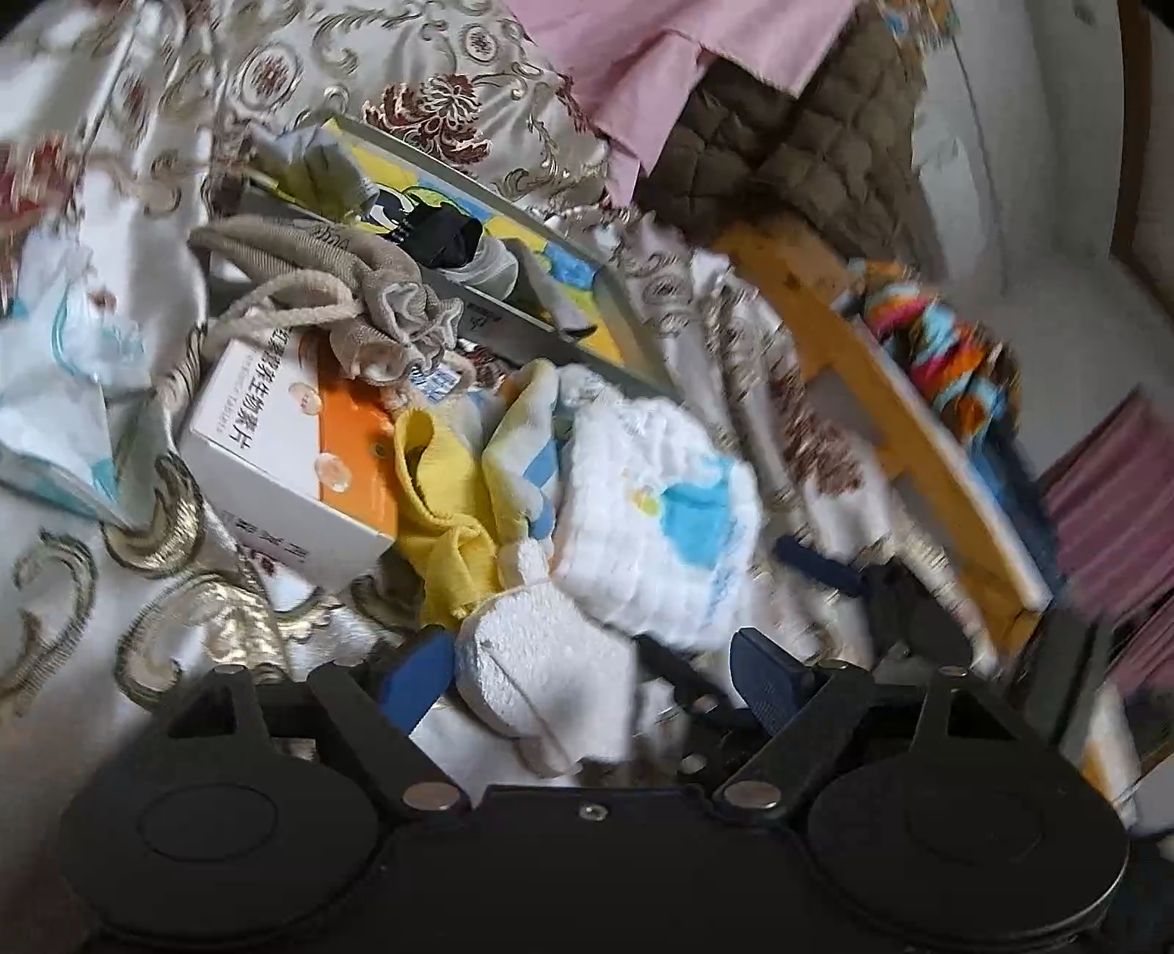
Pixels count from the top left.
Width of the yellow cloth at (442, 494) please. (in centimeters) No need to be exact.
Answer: 3 centimeters, roughly.
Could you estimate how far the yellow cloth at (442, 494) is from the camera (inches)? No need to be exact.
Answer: That's 7 inches.
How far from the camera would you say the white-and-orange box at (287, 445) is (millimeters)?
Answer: That's 143 millimeters.
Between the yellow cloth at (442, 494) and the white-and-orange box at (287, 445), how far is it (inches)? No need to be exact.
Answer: They're about 2 inches apart.
